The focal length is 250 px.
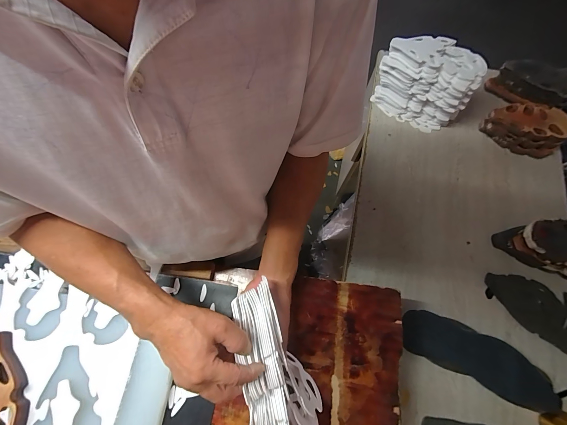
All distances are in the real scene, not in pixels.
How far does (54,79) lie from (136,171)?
9.2 centimetres

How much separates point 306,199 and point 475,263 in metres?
0.534

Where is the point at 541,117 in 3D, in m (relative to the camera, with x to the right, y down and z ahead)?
(0.732, -0.268, 0.716)

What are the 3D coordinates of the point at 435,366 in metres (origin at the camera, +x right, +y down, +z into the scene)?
(0.340, 0.344, 0.564)

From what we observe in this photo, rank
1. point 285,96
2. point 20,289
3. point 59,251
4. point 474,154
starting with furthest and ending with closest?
point 474,154, point 20,289, point 59,251, point 285,96

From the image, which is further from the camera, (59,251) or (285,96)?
(59,251)

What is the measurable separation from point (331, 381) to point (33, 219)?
1.617 ft

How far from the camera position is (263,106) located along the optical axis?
0.250m

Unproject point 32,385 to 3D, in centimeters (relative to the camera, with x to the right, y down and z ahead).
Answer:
(-40.2, 27.7, 40.5)

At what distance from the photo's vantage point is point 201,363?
0.939 ft

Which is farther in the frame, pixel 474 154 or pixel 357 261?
pixel 474 154

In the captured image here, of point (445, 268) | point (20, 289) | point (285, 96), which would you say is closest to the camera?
point (285, 96)

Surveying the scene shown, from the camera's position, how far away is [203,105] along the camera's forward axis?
0.215 m

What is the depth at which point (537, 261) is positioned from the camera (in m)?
0.606

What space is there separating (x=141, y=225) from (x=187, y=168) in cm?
10.6

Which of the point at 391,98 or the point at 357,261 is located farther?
the point at 391,98

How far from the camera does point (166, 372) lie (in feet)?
1.406

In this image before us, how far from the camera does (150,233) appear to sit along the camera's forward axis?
32.1cm

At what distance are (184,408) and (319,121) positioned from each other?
503 mm

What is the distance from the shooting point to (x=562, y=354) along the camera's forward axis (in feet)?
1.874

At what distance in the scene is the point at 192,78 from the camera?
0.196m

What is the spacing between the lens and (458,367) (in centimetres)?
55.3

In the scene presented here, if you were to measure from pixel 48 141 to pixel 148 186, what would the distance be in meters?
0.085
